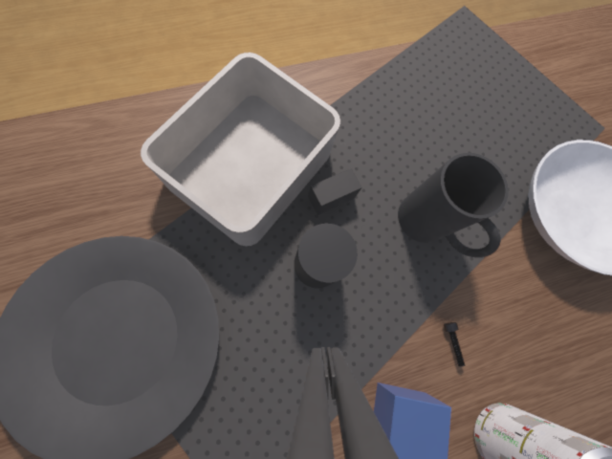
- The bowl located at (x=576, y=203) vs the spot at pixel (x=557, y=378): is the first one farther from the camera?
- yes
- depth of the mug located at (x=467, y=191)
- 13.6 inches
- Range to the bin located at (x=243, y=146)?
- 15.4 inches
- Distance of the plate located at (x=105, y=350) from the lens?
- 12.6 inches
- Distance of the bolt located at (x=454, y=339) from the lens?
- 13.7 inches
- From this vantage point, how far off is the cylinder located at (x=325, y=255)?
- 11.2 inches
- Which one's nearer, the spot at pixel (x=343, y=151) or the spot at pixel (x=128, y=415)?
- the spot at pixel (x=128, y=415)
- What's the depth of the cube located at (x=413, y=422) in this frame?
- 11.1 inches
